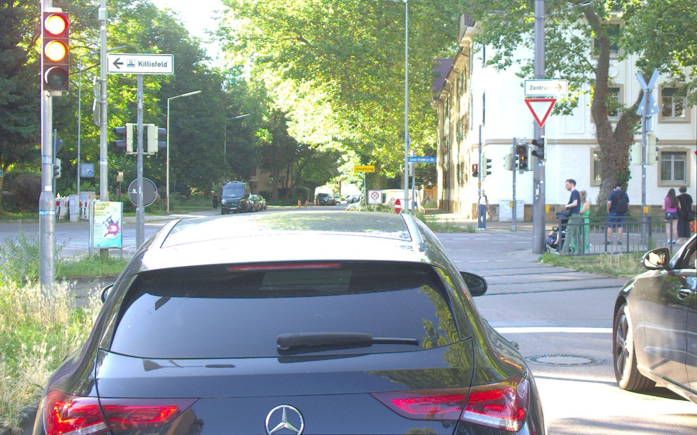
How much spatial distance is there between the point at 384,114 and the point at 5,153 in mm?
19581

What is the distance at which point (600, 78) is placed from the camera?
48.4m

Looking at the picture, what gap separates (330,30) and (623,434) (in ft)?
180

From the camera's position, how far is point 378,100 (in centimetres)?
6201

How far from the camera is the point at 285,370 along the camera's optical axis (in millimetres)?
3734

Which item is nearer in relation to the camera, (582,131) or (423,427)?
(423,427)

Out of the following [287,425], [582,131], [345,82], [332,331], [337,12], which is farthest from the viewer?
[345,82]

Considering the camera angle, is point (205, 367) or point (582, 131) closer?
point (205, 367)

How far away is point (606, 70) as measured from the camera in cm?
4705

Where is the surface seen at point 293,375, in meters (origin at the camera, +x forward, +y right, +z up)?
(3.76, -0.16, -0.49)

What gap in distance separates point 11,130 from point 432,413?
58107mm

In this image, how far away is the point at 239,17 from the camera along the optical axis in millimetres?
66740

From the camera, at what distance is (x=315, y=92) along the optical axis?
65.3 metres

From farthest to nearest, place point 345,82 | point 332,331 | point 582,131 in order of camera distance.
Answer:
point 345,82
point 582,131
point 332,331

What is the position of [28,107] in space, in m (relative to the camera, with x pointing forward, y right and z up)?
(63.03, -16.10, 5.33)

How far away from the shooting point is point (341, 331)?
153 inches

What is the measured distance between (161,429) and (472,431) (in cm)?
91

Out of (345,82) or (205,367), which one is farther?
(345,82)

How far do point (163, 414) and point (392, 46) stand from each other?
5960cm

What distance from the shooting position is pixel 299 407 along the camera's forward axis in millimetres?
3641

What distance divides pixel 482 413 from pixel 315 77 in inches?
2325

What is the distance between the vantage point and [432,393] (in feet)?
12.0

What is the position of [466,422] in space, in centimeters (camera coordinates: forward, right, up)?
(377, 36, -63)
